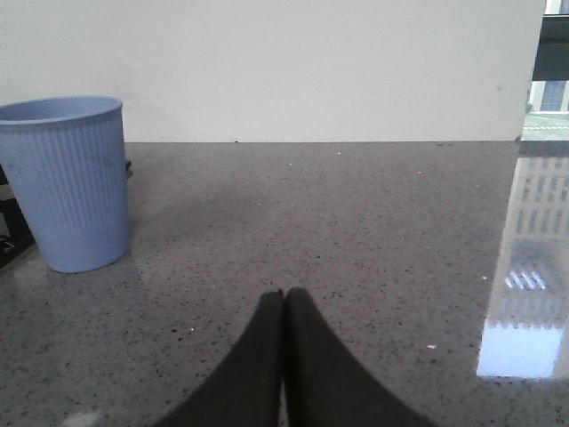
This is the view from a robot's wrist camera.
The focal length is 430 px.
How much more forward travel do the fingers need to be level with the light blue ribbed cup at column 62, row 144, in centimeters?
15.2 centimeters
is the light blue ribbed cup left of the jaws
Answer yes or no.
yes
